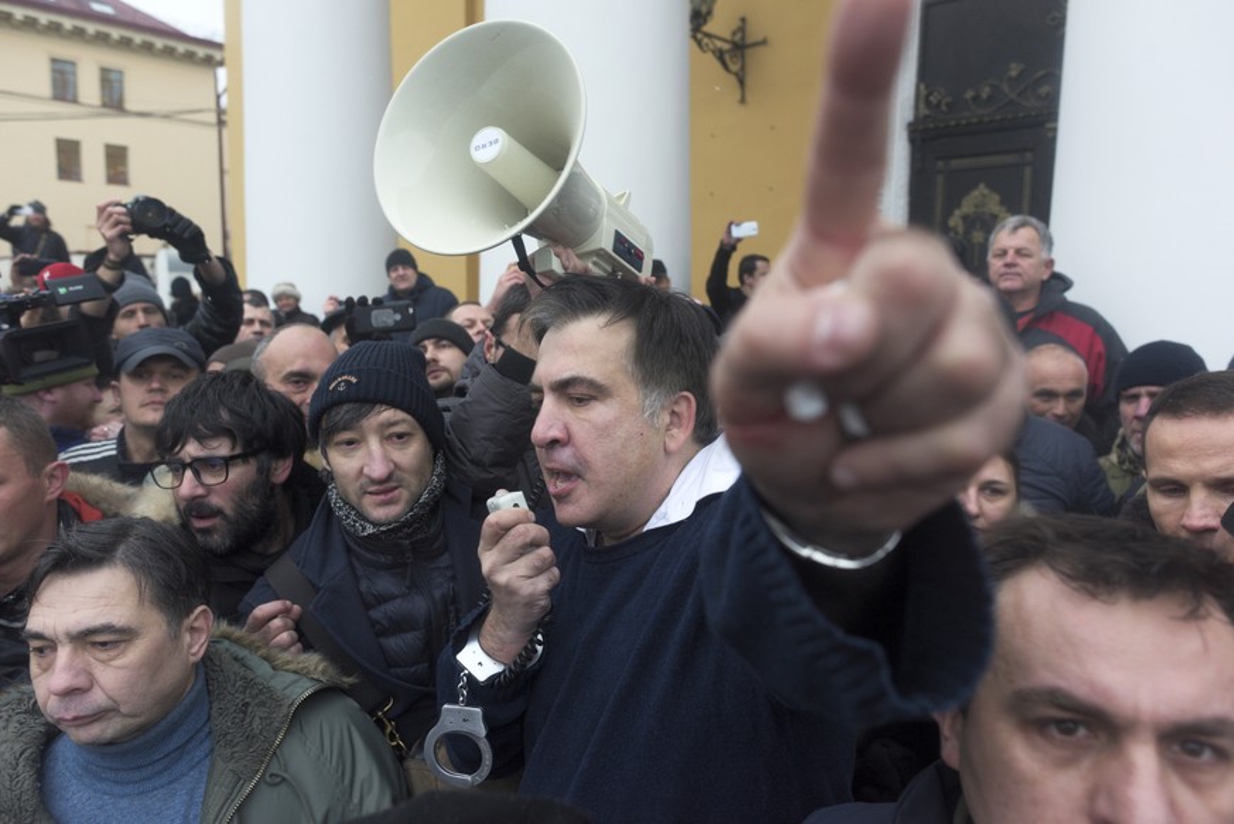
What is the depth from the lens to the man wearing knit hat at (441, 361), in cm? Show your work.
Edges: (420, 322), (453, 396)
True size across the view: about 33.5 cm
Size in pixels = sqrt((453 - 420)^2 + (396 - 322)^2) = 81 px
Focal length: about 910 px
Distance from the camera = focal length * true size / size in pixels = 910 * 33.5 / 81 = 376.4 cm
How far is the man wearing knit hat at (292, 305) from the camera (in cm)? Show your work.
Edges: (275, 320), (319, 320)
True size across the view: about 28.9 cm
Size in pixels = 319 - 275 = 44 px
Distance from the camera = focal length * true size / size in pixels = 910 * 28.9 / 44 = 597.7 cm
